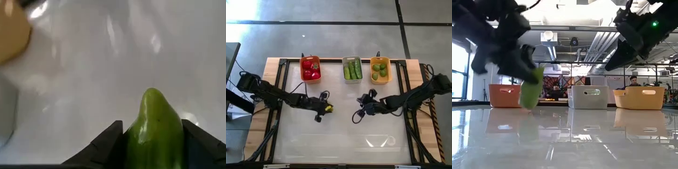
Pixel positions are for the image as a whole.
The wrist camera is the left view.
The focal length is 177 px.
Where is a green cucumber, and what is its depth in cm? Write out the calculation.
Position in the image: (153, 142)
Opposite edges: (126, 141), (183, 141)
Size in pixels = 183 - 126 = 57 px
Actual size ~ 2.7 cm
Distance = focal length * actual size / size in pixels = 177 * 2.7 / 57 = 8.4 cm
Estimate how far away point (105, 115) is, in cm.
20.6
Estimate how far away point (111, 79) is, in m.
0.23
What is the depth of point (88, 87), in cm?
23.8
